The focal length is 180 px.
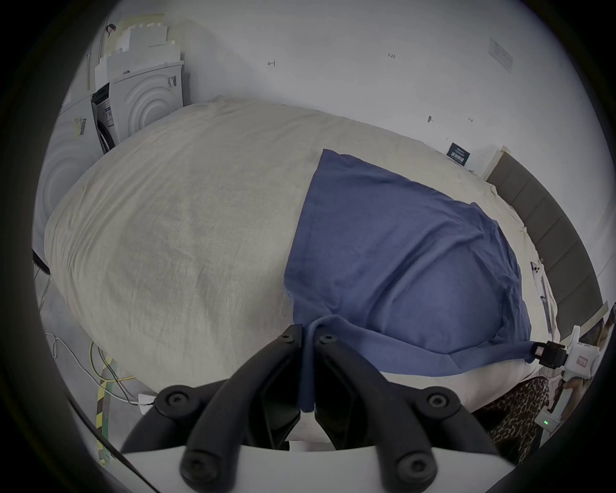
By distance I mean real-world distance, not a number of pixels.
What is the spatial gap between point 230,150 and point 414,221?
0.424 metres

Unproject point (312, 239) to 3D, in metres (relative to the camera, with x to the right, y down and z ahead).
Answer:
(0.004, -0.011, 0.242)

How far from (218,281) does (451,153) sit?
142.0 centimetres

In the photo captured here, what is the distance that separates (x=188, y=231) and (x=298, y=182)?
0.663 ft

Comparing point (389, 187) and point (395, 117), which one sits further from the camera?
point (395, 117)

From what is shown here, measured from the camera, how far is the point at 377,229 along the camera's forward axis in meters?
0.267

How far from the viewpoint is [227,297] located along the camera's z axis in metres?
0.180

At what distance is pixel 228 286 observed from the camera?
7.38 inches

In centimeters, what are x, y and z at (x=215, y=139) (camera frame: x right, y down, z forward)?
(-25.0, -28.9, 39.2)

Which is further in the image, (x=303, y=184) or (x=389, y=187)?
(x=389, y=187)

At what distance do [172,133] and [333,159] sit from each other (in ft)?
1.840

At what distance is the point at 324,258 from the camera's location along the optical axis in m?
0.223

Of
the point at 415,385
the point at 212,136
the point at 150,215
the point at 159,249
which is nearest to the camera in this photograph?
the point at 415,385

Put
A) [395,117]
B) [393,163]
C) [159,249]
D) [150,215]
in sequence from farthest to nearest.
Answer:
[395,117] → [393,163] → [150,215] → [159,249]

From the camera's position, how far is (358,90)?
749mm

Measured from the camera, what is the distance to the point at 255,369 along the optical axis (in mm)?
63

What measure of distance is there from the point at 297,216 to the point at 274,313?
145 mm

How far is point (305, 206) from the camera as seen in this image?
10.96 inches

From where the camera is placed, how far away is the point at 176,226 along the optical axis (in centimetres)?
22.0

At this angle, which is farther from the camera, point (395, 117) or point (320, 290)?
point (395, 117)

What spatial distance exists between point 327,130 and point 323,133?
0.047m

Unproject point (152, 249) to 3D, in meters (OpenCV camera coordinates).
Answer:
(-0.216, 0.004, 0.191)

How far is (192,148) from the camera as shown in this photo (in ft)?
1.174
